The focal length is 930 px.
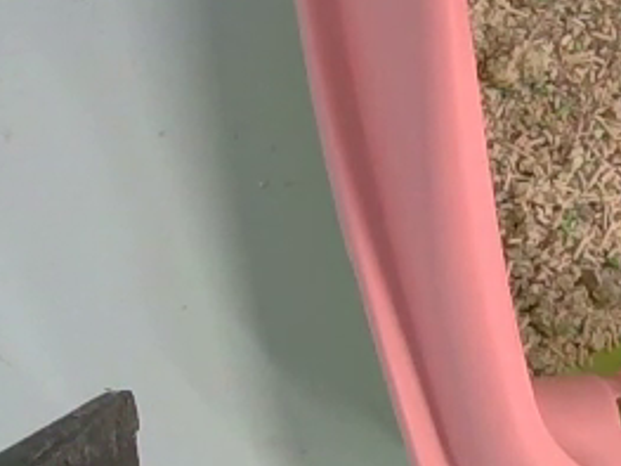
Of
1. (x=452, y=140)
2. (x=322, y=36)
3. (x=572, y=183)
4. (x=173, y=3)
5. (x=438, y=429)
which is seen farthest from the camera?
(x=173, y=3)

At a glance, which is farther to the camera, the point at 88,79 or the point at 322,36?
the point at 88,79

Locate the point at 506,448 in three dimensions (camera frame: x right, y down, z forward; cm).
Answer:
(6.0, 6.6, 27.4)

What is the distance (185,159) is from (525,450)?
19.5 cm

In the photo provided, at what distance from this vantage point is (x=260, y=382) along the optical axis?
1.229ft

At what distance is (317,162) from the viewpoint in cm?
40.0

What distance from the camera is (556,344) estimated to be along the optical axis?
0.381 m

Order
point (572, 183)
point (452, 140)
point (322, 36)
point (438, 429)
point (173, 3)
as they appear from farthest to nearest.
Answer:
1. point (173, 3)
2. point (572, 183)
3. point (322, 36)
4. point (438, 429)
5. point (452, 140)

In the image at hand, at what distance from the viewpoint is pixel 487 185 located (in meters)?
0.276

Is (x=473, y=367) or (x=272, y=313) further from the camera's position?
(x=272, y=313)

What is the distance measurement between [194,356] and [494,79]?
17.0cm

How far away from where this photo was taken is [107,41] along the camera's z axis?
0.406m

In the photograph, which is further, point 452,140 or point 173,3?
point 173,3

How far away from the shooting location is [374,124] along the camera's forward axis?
12.00 inches

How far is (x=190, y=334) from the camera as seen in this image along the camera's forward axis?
0.377 m

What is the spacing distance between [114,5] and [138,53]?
0.93 inches

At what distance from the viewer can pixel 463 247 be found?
0.275 meters

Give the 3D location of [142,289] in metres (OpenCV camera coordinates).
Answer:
(-0.067, 0.023, 0.380)

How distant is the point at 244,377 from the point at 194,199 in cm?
7.6

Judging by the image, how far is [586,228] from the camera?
0.380 m

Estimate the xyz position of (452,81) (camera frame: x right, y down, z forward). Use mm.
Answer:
(42, -44, 270)

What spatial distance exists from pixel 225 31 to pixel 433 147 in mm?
167

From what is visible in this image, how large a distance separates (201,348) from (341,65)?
130 millimetres
